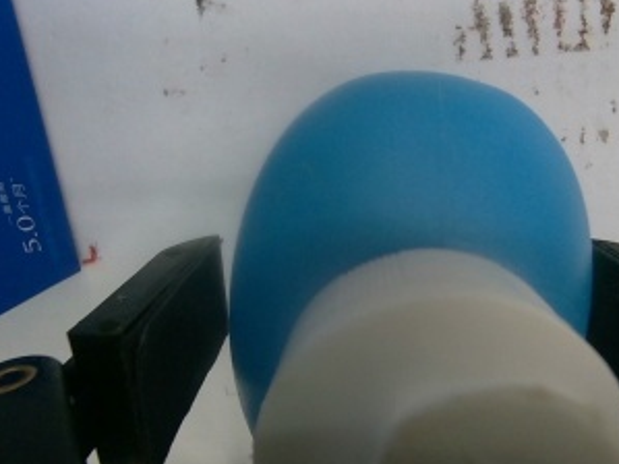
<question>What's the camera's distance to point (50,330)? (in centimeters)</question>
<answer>approximately 25.6 cm</answer>
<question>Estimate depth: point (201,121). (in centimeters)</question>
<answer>approximately 21.8 cm</answer>
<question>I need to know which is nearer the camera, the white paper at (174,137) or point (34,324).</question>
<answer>the white paper at (174,137)</answer>
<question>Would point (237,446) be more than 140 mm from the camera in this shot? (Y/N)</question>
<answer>Y</answer>
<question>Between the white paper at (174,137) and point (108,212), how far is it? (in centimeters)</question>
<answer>approximately 5.2 cm</answer>
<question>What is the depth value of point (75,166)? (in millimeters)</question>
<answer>approximately 230 mm</answer>
